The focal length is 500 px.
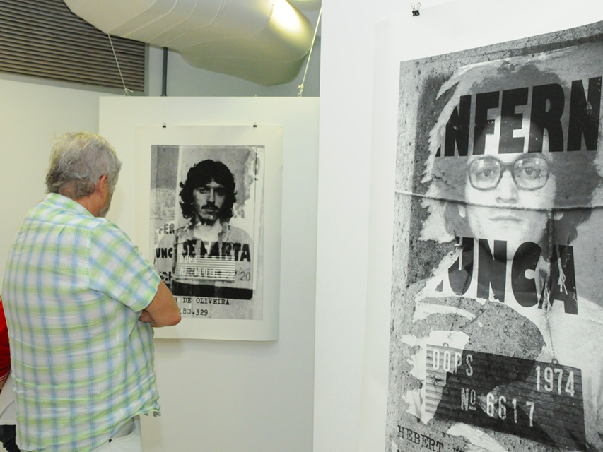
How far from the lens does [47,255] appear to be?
151 cm

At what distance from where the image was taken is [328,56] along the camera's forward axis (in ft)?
4.43

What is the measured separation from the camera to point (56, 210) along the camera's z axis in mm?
1564

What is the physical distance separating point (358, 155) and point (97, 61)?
263 centimetres

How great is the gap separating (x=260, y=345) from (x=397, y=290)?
1.79 metres

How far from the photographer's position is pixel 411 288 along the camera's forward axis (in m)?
1.06

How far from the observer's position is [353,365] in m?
1.28

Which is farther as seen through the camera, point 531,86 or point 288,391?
point 288,391

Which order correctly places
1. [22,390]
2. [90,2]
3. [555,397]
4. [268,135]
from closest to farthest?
1. [555,397]
2. [22,390]
3. [90,2]
4. [268,135]

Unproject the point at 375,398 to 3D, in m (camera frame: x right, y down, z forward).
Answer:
(0.17, 0.39, 1.14)

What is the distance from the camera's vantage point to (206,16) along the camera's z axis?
2317 mm

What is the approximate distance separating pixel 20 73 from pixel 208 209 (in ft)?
4.95

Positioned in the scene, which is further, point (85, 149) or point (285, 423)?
point (285, 423)

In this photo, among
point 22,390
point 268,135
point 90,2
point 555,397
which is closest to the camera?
point 555,397

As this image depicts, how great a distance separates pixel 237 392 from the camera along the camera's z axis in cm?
277

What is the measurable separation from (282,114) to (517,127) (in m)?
1.89

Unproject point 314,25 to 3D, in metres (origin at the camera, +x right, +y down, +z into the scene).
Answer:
(0.10, -1.43, 3.58)

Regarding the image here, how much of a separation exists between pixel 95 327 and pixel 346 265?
2.67 ft

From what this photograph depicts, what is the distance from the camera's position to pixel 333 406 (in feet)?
4.38

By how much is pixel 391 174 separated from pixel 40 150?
2777 millimetres

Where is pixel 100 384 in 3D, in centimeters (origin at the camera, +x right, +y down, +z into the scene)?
(-62, 49, 156)

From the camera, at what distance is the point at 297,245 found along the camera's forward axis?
271 centimetres

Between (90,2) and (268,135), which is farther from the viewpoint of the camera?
(268,135)
